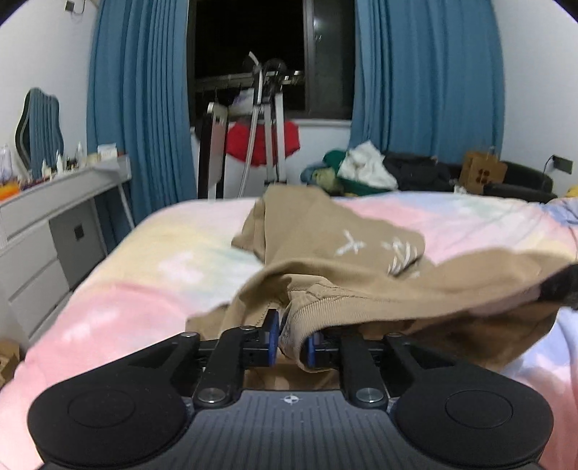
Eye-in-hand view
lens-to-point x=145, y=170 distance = 1.53 m
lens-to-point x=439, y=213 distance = 0.54 m
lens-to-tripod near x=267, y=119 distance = 1.15 m
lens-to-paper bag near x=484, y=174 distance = 1.35 m
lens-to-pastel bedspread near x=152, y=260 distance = 0.37 m
